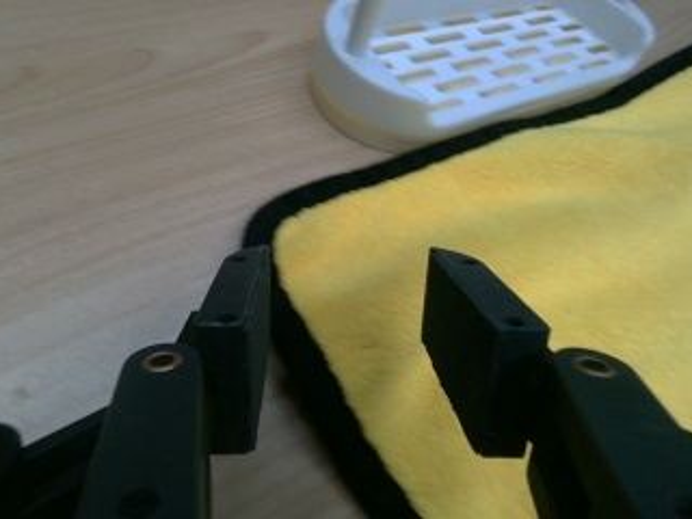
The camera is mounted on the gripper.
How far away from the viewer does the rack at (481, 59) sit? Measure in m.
0.20 m from the camera.
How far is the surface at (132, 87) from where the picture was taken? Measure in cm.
The surface at (132, 87) sits about 16 cm away.
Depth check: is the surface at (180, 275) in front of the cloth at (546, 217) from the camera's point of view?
yes
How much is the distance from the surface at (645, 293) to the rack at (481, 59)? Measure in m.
0.11 m or so.
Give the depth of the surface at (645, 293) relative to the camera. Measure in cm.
17 cm.
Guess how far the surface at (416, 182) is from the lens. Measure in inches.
About 7 in.
